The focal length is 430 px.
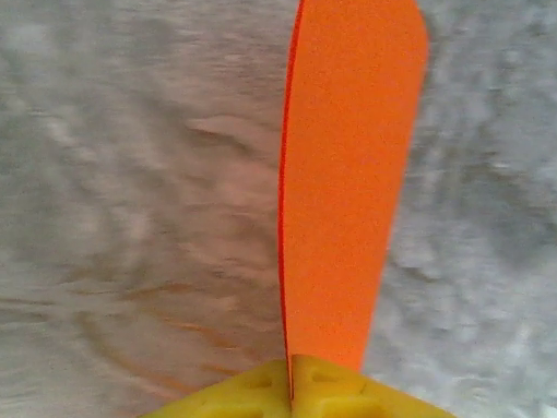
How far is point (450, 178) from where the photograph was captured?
179 millimetres

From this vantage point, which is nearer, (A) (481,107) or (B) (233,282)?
(B) (233,282)

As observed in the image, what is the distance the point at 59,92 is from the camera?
10.8 cm

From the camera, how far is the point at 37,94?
0.345ft

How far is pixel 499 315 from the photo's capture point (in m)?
0.203

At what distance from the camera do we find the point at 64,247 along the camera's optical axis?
11.1 cm

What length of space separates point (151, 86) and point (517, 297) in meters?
0.195

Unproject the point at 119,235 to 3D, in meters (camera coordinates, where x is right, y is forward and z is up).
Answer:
(-0.043, 0.117, -0.007)

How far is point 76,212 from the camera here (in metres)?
0.111

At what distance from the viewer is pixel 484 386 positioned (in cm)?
20.2

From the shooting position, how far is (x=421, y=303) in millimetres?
176

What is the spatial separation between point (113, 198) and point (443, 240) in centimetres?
13.3

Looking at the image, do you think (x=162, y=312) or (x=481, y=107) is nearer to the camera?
(x=162, y=312)

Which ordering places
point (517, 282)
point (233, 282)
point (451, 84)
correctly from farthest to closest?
point (517, 282)
point (451, 84)
point (233, 282)

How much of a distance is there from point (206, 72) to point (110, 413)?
0.331 ft

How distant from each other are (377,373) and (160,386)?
3.40 inches

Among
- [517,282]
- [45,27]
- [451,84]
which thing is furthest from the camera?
[517,282]

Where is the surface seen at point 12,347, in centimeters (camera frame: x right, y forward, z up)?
(-6.6, 10.6, -3.5)

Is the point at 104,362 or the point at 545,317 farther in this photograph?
the point at 545,317

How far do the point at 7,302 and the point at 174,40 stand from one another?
0.081 metres

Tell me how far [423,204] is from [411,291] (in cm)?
3.6

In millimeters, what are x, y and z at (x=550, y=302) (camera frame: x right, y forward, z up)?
(148, 225, -51)

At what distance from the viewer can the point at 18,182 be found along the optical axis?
0.344 feet
